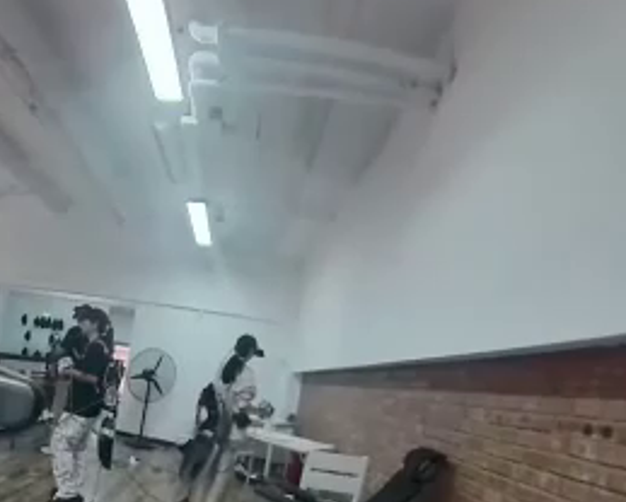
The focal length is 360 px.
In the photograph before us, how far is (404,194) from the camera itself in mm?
2482

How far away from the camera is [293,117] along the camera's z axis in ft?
9.925

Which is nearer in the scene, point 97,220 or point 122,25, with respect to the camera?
point 122,25

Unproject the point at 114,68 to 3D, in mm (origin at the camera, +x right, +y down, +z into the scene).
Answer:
(-1453, -1599, 2700)

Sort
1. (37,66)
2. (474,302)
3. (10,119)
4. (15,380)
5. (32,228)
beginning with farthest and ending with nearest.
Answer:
1. (32,228)
2. (10,119)
3. (37,66)
4. (474,302)
5. (15,380)

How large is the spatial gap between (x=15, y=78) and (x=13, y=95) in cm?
64.6

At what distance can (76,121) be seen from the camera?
10.781 ft

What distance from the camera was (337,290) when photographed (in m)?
3.720

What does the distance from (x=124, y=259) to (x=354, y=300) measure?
146.76 inches

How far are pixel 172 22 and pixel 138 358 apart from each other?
438.6cm

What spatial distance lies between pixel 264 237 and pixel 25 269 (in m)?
3.680

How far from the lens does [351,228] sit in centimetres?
364.5

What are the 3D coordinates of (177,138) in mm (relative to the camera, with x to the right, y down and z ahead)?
(-923, -861, 2615)

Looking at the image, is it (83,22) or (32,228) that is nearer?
(83,22)

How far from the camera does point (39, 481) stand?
2.049 metres

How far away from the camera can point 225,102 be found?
97.92 inches

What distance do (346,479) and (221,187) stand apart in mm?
3160

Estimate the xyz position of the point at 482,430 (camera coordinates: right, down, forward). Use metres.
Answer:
(0.729, 0.662, 1.425)

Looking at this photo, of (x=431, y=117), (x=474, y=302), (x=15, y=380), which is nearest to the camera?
(x=15, y=380)

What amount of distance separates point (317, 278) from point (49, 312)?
3829 mm

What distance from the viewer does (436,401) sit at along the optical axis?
1.822m

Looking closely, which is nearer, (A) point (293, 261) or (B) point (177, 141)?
(B) point (177, 141)

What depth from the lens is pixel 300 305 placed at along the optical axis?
18.092ft
